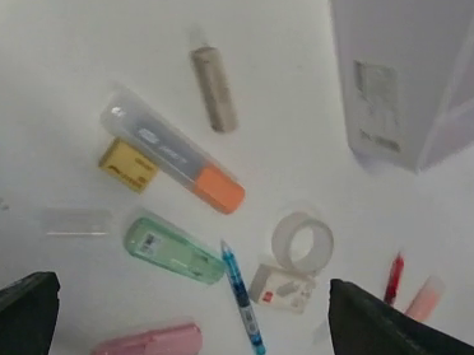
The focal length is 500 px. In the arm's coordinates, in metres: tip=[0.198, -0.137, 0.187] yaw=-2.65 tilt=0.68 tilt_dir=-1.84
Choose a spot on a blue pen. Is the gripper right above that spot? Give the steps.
Blue pen: at (242, 298)
Spot straight below the gripper: (50, 149)
Offset right in the image ≈ 0.133 m
Offset up in the image ≈ -0.135 m
Image right, in the arm's axes = (cos(yaw), sin(yaw)) = (cos(-2.65), sin(-2.65)) = (-0.882, -0.472)
Image up, in the arm's axes = (-sin(yaw), cos(yaw)) = (0.472, -0.882)
Move = offset right × image right + offset up × image up = 0.133 × (-0.882, -0.472) + (-0.135) × (0.472, -0.882) = (-0.181, 0.056) m
Target = tip + move = (0.198, -0.137) + (-0.181, 0.056) = (0.017, -0.081) m
Distance to move = √((-0.181)² + 0.056²) = 0.189 m
Lined up (within 0.02 m)? 0.189 ≥ 0.02, so no
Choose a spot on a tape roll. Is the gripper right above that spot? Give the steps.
Tape roll: at (300, 227)
Spot straight below the gripper: (50, 149)
Offset right in the image ≈ 0.176 m
Offset up in the image ≈ -0.077 m
Image right, in the arm's axes = (cos(yaw), sin(yaw)) = (cos(-2.65), sin(-2.65)) = (-0.882, -0.472)
Image up, in the arm's axes = (-sin(yaw), cos(yaw)) = (0.472, -0.882)
Move = offset right × image right + offset up × image up = 0.176 × (-0.882, -0.472) + (-0.077) × (0.472, -0.882) = (-0.192, -0.015) m
Target = tip + move = (0.198, -0.137) + (-0.192, -0.015) = (0.006, -0.152) m
Distance to move = √((-0.192)² + (-0.015)²) = 0.193 m
Lined up (within 0.02 m)? 0.193 ≥ 0.02, so no
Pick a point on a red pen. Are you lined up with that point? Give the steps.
Red pen: at (395, 269)
Spot straight below the gripper: (50, 149)
Offset right in the image ≈ 0.312 m
Offset up in the image ≈ -0.153 m
Image right, in the arm's axes = (cos(yaw), sin(yaw)) = (cos(-2.65), sin(-2.65)) = (-0.882, -0.472)
Image up, in the arm's axes = (-sin(yaw), cos(yaw)) = (0.472, -0.882)
Move = offset right × image right + offset up × image up = 0.312 × (-0.882, -0.472) + (-0.153) × (0.472, -0.882) = (-0.347, -0.012) m
Target = tip + move = (0.198, -0.137) + (-0.347, -0.012) = (-0.149, -0.149) m
Distance to move = √((-0.347)² + (-0.012)²) = 0.347 m
Lined up (within 0.02 m)? 0.347 ≥ 0.02, so no
